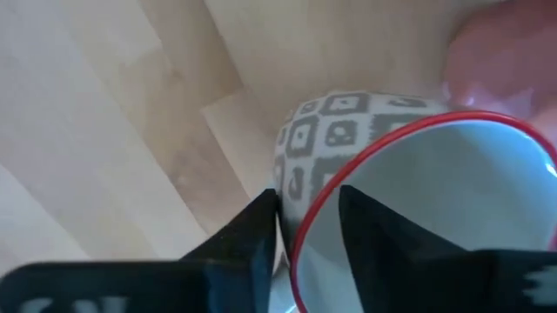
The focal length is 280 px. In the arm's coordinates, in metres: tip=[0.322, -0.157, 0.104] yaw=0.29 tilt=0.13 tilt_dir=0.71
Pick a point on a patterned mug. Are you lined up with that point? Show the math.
Patterned mug: pixel (457, 166)
Going straight down, the gripper lands at: (305, 205)
Error right in the image ≈ 0.066 m
Error up in the image ≈ 0.012 m
Image right, in the arm's axes = (cos(yaw), sin(yaw)) = (cos(0.29), sin(0.29)) = (0.958, 0.286)
Image up, in the arm's axes = (-sin(yaw), cos(yaw)) = (-0.286, 0.958)
Move = error right × image right + error up × image up = 0.066 × (0.958, 0.286) + 0.012 × (-0.286, 0.958) = (0.060, 0.030) m
Target = tip + move = (0.322, -0.157) + (0.060, 0.030) = (0.382, -0.127) m
Distance to move = √(0.060² + 0.030²) = 0.067 m
Lined up (within 0.02 m)? 0.067 ≥ 0.02, so no
